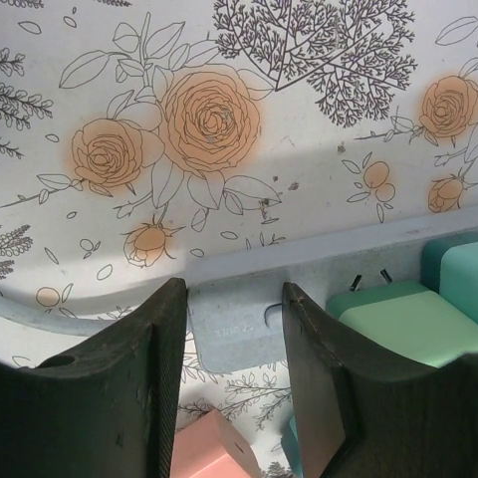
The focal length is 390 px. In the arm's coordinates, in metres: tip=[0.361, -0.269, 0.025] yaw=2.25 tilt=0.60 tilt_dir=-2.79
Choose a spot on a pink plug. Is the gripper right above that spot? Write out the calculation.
Pink plug: at (209, 453)
Spot straight below the gripper: (233, 288)
Gap right in the image ≈ -0.011 m
Gap up in the image ≈ -0.081 m
Image right, in the arm's axes = (cos(yaw), sin(yaw)) = (cos(2.25), sin(2.25)) = (-0.628, 0.778)
Image up, in the arm's axes = (-sin(yaw), cos(yaw)) = (-0.778, -0.628)
Move = gap right × image right + gap up × image up = -0.011 × (-0.628, 0.778) + (-0.081) × (-0.778, -0.628) = (0.070, 0.042) m
New position = tip + move = (0.361, -0.269) + (0.070, 0.042) = (0.431, -0.227) m
Distance to move = √(0.070² + 0.042²) = 0.082 m
Lined up (within 0.02 m)? 0.082 ≥ 0.02, so no
